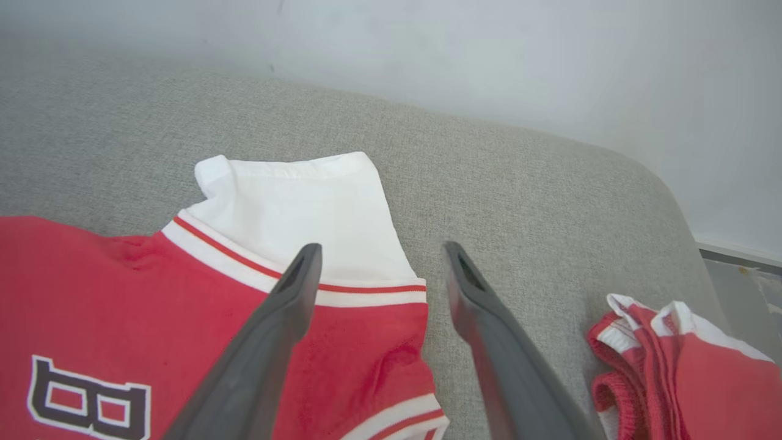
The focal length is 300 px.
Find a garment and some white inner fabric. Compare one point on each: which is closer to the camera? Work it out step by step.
Garment: at (126, 309), depth ≈ 15.3 cm
White inner fabric: at (278, 205), depth ≈ 19.8 cm
Compare the depths: 15.3 < 19.8
Answer: garment
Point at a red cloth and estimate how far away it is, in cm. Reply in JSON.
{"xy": [691, 387], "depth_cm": 15.1}
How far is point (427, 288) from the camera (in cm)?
19.8
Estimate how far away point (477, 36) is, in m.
0.358
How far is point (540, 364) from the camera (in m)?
0.065
